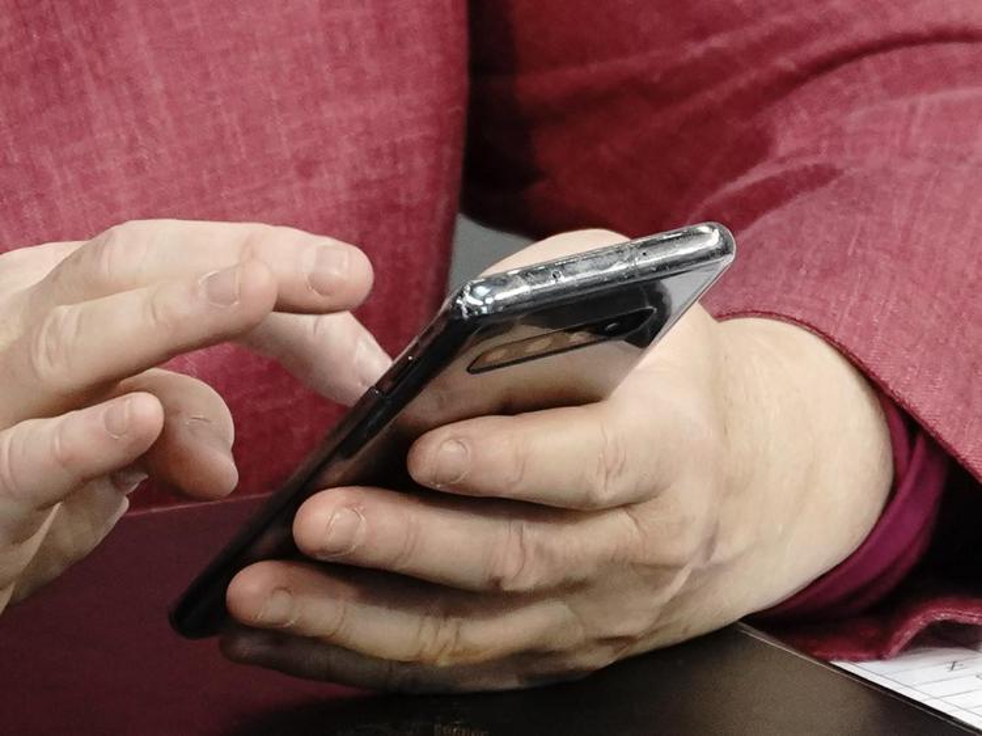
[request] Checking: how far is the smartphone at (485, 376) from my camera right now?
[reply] Roughly 46.2 cm.
